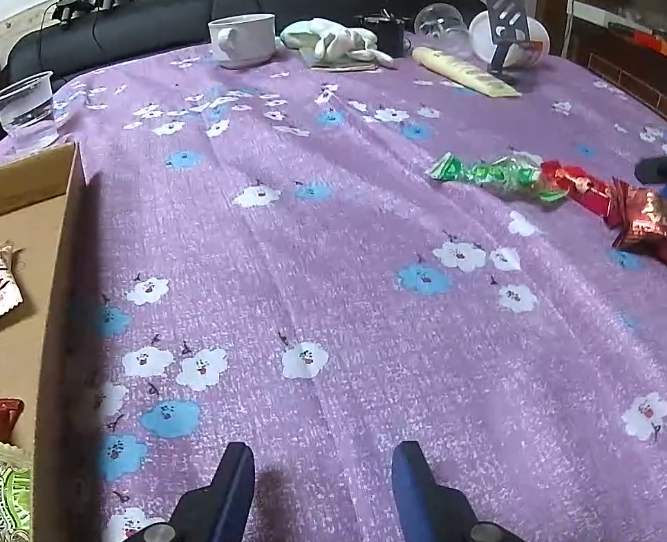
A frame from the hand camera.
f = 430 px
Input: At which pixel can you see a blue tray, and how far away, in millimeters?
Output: no blue tray in this image
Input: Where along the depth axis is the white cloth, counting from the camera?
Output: approx. 461 millimeters
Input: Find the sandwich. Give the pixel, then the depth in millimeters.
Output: no sandwich in view
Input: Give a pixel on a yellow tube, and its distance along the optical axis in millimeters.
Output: <464, 73>, 438 millimeters
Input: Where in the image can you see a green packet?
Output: <502, 175>
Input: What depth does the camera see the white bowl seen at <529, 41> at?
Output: approx. 449 millimeters
